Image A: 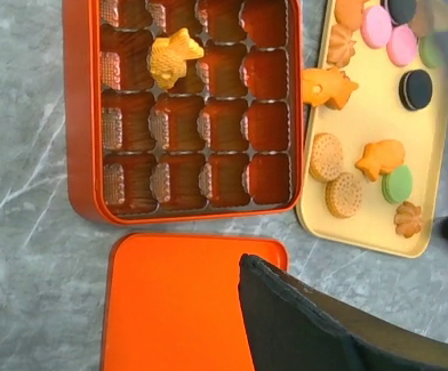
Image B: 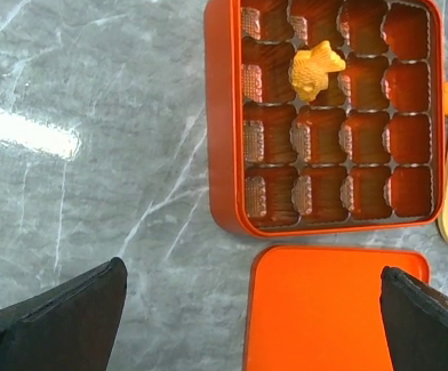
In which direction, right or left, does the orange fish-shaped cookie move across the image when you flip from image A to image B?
right
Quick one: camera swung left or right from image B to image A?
right
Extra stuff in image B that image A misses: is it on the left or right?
left
